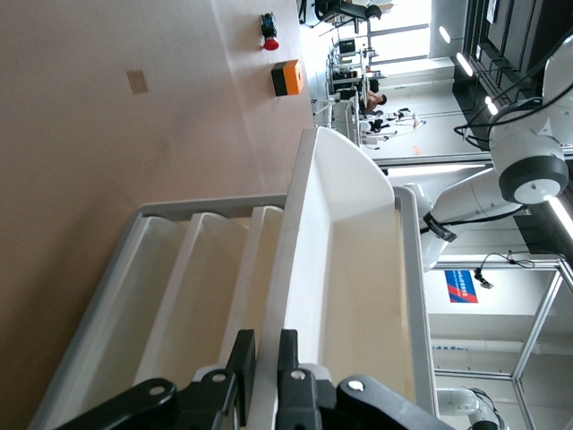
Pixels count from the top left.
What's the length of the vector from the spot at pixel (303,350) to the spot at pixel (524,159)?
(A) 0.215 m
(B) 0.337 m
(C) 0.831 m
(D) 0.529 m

(D)

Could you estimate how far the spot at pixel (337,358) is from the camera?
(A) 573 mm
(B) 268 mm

(B)

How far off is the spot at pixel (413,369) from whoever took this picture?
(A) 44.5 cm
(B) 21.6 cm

(B)

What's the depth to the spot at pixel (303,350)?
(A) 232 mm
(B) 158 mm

(A)

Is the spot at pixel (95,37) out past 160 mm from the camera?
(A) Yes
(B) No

(A)

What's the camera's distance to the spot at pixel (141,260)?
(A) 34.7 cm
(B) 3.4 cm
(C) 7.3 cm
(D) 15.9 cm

(A)

